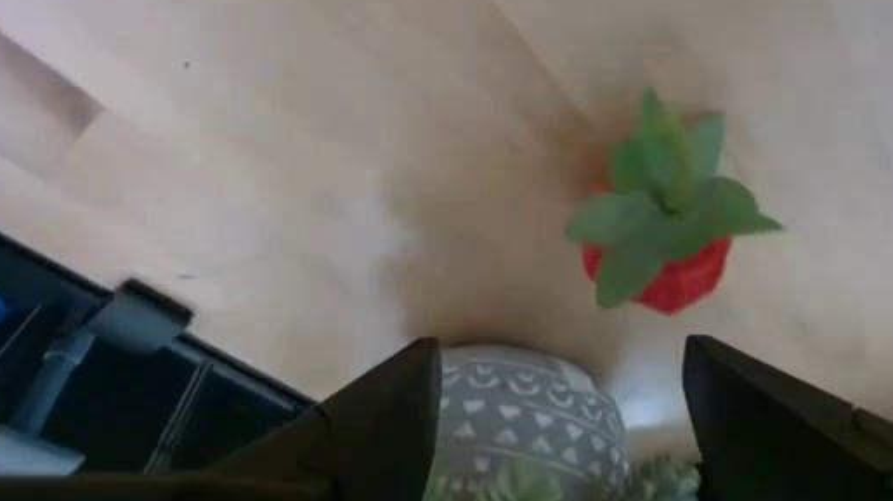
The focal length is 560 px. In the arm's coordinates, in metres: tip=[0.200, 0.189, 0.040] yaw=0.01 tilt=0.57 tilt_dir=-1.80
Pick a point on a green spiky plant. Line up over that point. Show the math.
Green spiky plant: at (675, 207)
Spot straight below the gripper: (577, 192)
Offset right in the image ≈ 0.019 m
Offset up in the image ≈ 0.018 m, ignoring height (the point only appears below the landing spot because of the viewpoint)
Image right, in the arm's axes = (cos(yaw), sin(yaw)) = (cos(0.01), sin(0.01)) = (1.000, 0.010)
Image up, in the arm's axes = (-sin(yaw), cos(yaw)) = (-0.010, 1.000)
Move = offset right × image right + offset up × image up = 0.019 × (1.000, 0.010) + 0.018 × (-0.010, 1.000) = (0.019, 0.018) m
New position = tip + move = (0.200, 0.189) + (0.019, 0.018) = (0.219, 0.207) m
Distance to move = √(0.019² + 0.018²) = 0.026 m
Already lined up (within 0.02 m)? 0.026 ≥ 0.02, so no
